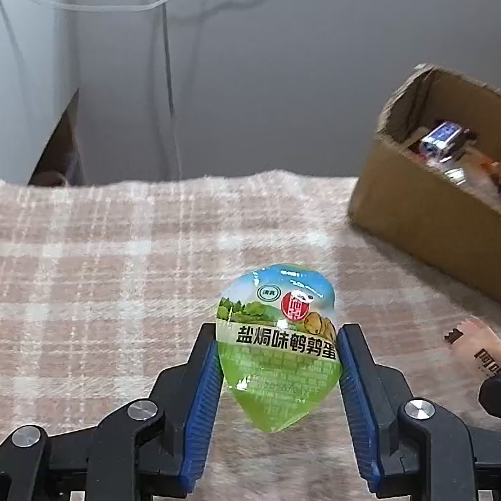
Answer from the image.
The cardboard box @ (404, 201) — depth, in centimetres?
20 centimetres
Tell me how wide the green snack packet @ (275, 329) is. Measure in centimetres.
3 centimetres
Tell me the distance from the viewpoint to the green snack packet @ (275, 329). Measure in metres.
0.11 metres
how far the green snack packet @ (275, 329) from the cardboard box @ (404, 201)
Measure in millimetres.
118 millimetres
